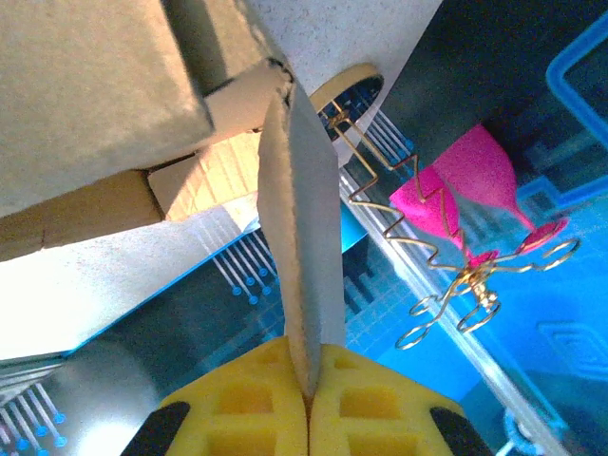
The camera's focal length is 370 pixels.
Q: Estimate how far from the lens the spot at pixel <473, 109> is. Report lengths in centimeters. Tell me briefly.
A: 50.2 centimetres or so.
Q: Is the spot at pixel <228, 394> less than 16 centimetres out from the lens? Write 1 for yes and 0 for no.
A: 1
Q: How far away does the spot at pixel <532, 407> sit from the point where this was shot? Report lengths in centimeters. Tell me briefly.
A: That's 84.4 centimetres.
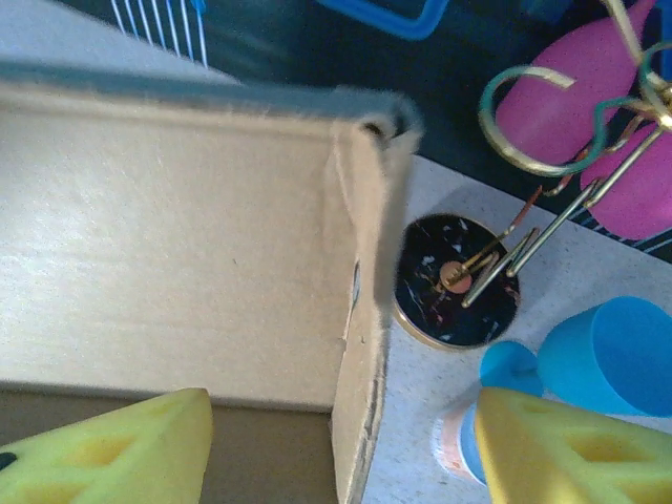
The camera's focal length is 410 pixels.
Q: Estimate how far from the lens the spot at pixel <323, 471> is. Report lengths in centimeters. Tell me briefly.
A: 19.0 centimetres or so.
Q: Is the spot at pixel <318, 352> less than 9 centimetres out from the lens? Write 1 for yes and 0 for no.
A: 0
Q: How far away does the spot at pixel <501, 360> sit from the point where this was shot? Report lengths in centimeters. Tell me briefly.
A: That's 43.5 centimetres.
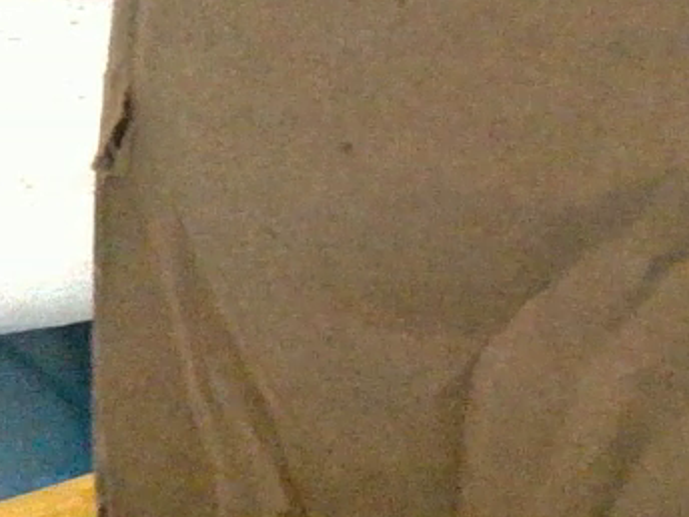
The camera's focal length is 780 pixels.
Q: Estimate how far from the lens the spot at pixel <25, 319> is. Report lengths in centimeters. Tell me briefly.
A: 67.1 centimetres or so.
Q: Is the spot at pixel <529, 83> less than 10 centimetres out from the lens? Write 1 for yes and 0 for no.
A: 1
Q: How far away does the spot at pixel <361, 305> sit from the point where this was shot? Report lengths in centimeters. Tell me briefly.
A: That's 6.1 centimetres.
